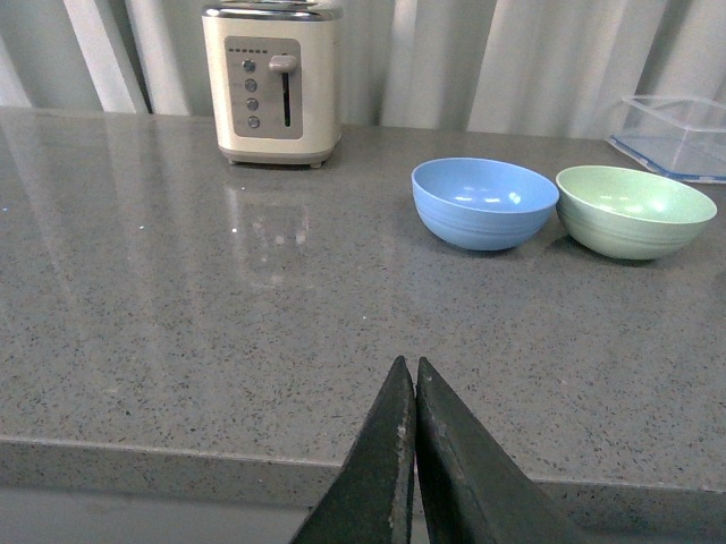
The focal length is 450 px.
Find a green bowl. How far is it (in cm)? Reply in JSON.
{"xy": [641, 229], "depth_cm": 36.3}
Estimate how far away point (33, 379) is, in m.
0.27
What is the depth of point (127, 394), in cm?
25.8
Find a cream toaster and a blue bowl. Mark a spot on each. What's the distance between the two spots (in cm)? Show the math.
Cream toaster: at (273, 56), depth: about 49.3 cm
Blue bowl: at (470, 215), depth: about 36.3 cm
Gap across the image: about 26.7 cm
Depth gap = 49.3 - 36.3 = 13.0 cm
Total distance = sqrt(gap across the image^2 + depth gap^2) = sqrt(26.7^2 + 13.0^2) = 29.7 cm
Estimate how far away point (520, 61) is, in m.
0.72
